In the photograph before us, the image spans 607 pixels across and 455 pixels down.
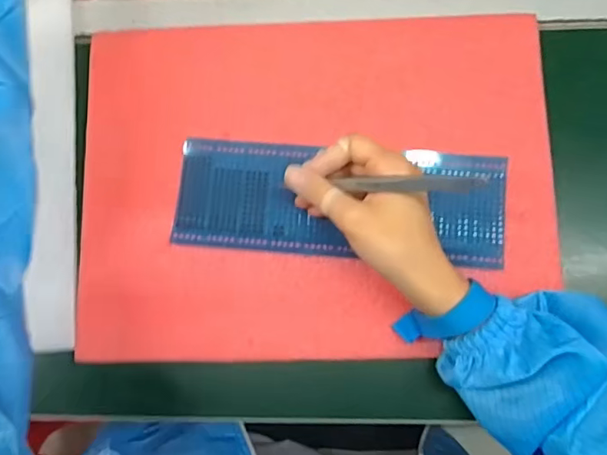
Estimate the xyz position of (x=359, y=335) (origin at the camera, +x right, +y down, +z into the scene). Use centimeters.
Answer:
(4.0, 7.7, 37.9)

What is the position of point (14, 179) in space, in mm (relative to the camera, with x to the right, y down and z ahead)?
(-167, -28, 306)

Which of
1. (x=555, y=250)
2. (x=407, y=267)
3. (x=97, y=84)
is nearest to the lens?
(x=407, y=267)

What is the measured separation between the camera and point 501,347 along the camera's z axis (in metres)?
0.316

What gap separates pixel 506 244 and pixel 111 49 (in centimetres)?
33.8

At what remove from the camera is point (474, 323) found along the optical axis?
1.066 feet

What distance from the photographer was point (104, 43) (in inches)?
16.70

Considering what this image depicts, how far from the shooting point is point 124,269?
15.47 inches

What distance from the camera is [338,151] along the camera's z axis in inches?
13.84

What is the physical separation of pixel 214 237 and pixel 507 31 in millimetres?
273

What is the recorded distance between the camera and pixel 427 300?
324mm

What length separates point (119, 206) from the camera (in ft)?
1.311

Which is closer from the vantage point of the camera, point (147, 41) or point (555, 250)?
point (555, 250)

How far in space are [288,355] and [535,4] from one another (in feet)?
1.098

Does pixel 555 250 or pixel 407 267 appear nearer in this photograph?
pixel 407 267

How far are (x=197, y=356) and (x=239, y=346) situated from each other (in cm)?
3.2

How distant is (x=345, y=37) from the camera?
42.2 centimetres

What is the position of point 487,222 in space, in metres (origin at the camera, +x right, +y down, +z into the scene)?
(0.134, -0.004, 0.387)

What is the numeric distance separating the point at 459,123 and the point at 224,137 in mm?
179

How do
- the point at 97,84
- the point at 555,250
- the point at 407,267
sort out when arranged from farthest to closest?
the point at 97,84 > the point at 555,250 > the point at 407,267

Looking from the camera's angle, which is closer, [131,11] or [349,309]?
[349,309]

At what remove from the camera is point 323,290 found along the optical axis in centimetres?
38.8

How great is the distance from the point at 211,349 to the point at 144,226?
0.104 metres
